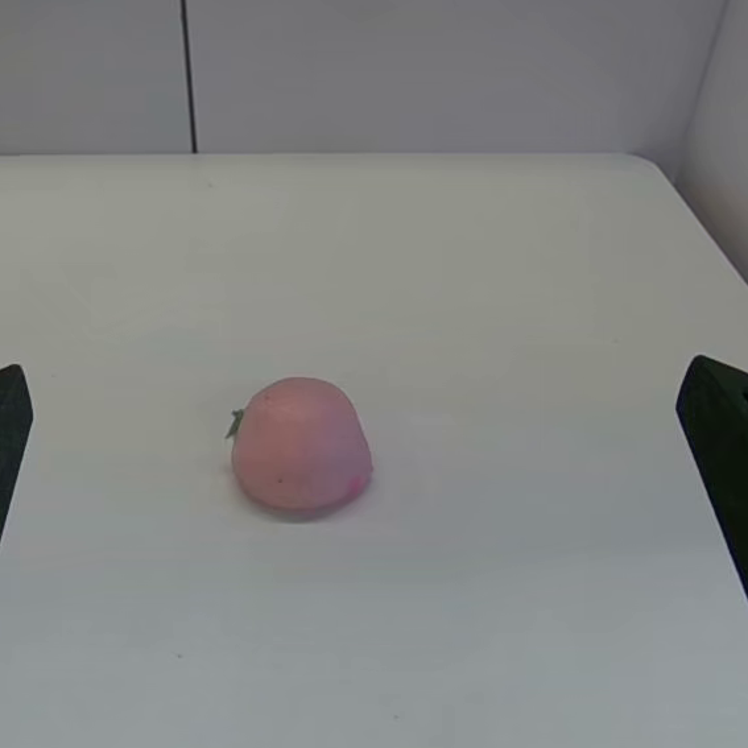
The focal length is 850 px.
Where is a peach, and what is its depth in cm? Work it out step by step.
Position in the image: (300, 441)
Endpoints: (234, 470), (361, 425)
Size in pixels = sqrt((361 - 234)**2 + (470 - 425)**2) = 135 px
Actual size ~ 5.8 cm
Depth = focal length * actual size / size in pixels = 850 * 5.8 / 135 = 36.5 cm
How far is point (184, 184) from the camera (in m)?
0.661
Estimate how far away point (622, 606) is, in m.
0.338
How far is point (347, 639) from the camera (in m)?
0.330
